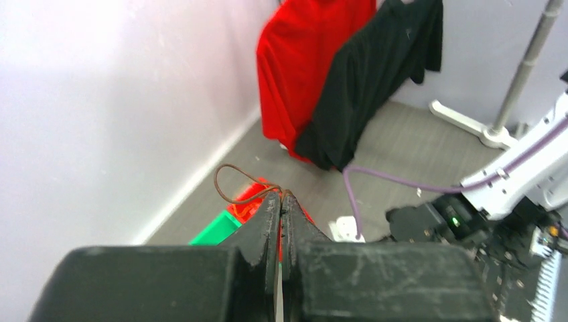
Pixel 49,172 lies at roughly 22.0 inches from the camera.
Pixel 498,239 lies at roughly 24.1 inches from the camera.
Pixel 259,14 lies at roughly 34.1 inches from the camera.
